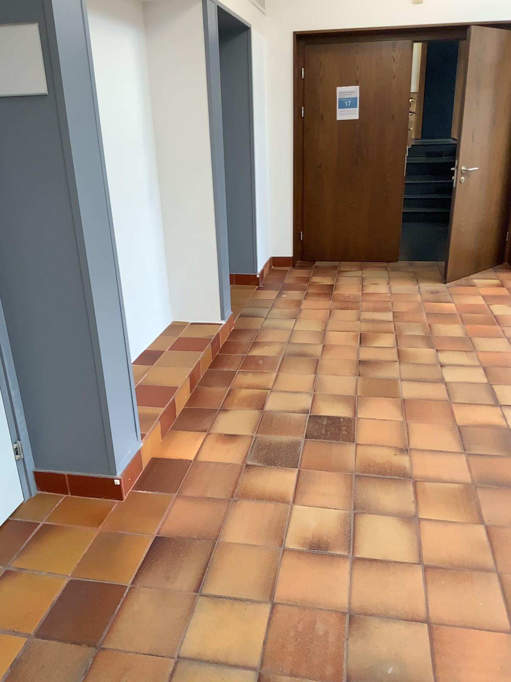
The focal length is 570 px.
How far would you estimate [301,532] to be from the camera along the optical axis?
7.12 ft

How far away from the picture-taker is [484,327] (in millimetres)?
4129

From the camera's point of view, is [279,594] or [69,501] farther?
[69,501]

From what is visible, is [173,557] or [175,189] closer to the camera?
[173,557]

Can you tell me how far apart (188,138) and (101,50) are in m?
0.84

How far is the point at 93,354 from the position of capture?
7.20 ft

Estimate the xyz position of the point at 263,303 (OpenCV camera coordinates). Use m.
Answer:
(0.08, -0.25, 4.81)

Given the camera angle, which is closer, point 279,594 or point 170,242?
point 279,594

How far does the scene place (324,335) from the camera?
4.08 meters

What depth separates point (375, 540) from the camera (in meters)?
2.12

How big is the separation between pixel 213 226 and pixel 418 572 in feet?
8.73

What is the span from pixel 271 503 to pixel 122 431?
70 cm

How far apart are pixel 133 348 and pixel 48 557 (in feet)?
5.43

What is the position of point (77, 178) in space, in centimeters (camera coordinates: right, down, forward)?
(-62, -54, 198)

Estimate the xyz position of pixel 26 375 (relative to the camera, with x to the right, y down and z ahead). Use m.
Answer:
(-0.92, 0.17, 2.30)

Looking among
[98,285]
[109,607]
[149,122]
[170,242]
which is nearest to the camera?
[109,607]

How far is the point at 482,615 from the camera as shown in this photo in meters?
1.79

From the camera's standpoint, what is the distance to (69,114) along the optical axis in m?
1.91

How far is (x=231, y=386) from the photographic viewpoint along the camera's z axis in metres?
3.38

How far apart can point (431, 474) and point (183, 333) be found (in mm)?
2038

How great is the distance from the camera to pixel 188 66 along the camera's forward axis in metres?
3.52

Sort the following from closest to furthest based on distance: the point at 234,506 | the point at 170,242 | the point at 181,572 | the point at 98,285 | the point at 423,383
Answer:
the point at 181,572 < the point at 98,285 < the point at 234,506 < the point at 423,383 < the point at 170,242

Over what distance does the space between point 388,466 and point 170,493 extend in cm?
98
